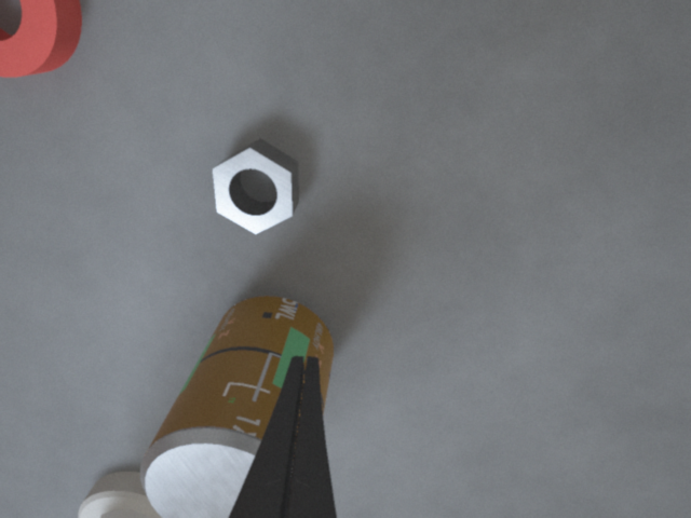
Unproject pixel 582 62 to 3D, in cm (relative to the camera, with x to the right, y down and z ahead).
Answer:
(10.6, -8.9, 21.2)

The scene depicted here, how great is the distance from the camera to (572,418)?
0.306 m

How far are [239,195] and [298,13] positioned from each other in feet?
0.299

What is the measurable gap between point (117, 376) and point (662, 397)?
35.5 cm

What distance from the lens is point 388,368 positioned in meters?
0.301

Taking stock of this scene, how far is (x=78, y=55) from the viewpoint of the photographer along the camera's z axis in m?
0.230

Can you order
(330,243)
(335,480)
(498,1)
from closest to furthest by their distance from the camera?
(498,1) < (330,243) < (335,480)

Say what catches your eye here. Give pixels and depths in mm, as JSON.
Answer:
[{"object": "nut", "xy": [245, 204], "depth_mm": 246}, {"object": "can", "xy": [230, 406], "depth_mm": 199}]

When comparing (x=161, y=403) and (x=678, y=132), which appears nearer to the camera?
(x=678, y=132)

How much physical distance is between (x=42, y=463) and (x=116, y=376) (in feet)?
0.414

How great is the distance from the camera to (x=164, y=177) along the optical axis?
255 mm

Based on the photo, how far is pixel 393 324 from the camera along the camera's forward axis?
0.935 ft

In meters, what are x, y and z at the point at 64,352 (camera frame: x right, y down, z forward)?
(-0.190, 0.063, 0.318)

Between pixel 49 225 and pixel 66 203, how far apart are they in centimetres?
2.0

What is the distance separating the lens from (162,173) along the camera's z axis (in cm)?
25.4

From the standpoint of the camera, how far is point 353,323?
0.287 metres

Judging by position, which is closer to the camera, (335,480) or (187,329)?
(187,329)

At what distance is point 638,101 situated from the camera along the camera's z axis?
0.714 feet
